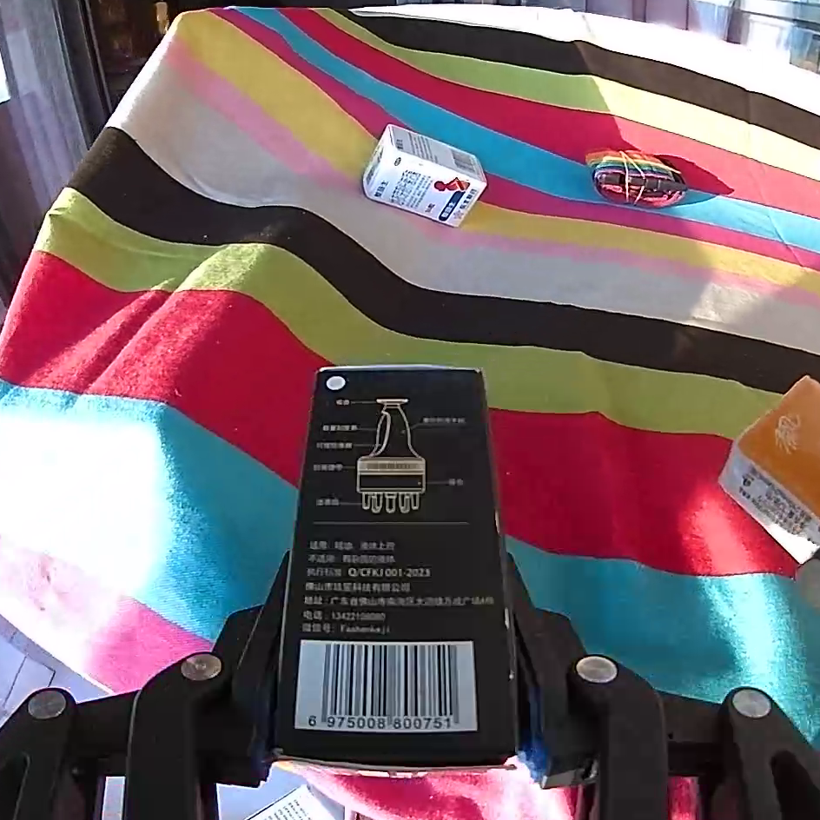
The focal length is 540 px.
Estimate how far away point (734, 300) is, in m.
0.277
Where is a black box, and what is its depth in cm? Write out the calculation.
Location: (395, 555)
Opposite edges: (289, 568), (507, 568)
Span in pixels = 507 − 289 = 218 px
Actual span ≈ 3.8 cm
Distance = focal length × actual span ÷ span in pixels = 540 × 3.8 ÷ 218 = 9.4 cm
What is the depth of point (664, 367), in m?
0.235
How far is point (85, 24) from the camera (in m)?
0.630
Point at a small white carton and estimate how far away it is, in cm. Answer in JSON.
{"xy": [425, 175], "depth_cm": 30.8}
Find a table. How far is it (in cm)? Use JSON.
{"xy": [578, 329], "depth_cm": 25.8}
